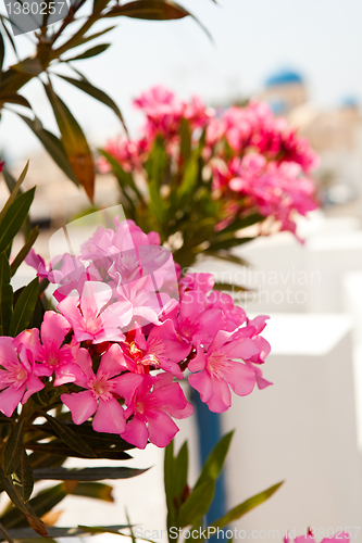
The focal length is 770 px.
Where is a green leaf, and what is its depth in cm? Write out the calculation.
Location: (73, 142)
Edge pixels: (49, 83), (92, 199)
Apparent size = √((92 - 49)² + (199 - 83)²) = 124 px
Physical size ≈ 8.4 cm
Distance from the camera = focal length × physical size / apparent size = 770 × 8.4 / 124 = 52.2 cm
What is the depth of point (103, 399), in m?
0.41
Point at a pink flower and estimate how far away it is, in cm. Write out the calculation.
Location: (102, 391)
Edge pixels: (94, 429), (114, 344)
Apparent size = √((114 - 94)² + (429 - 344)²) = 87 px
Physical size ≈ 4.6 cm
Distance from the camera = focal length × physical size / apparent size = 770 × 4.6 / 87 = 40.7 cm
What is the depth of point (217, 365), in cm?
41.8
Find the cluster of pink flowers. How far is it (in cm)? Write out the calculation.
Location: (229, 155)
Edge pixels: (134, 103), (314, 188)
Apparent size = √((314 - 134)² + (188 - 103)²) = 199 px
Physical size ≈ 22.9 cm
Distance from the camera = focal length × physical size / apparent size = 770 × 22.9 / 199 = 88.6 cm
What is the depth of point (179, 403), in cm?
41.2
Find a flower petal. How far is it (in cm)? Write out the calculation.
Location: (109, 417)
Edge pixels: (108, 400), (112, 432)
Apparent size = √((112 - 108)² + (432 - 400)²) = 32 px
Physical size ≈ 1.7 cm
Distance from the camera = focal length × physical size / apparent size = 770 × 1.7 / 32 = 40.9 cm
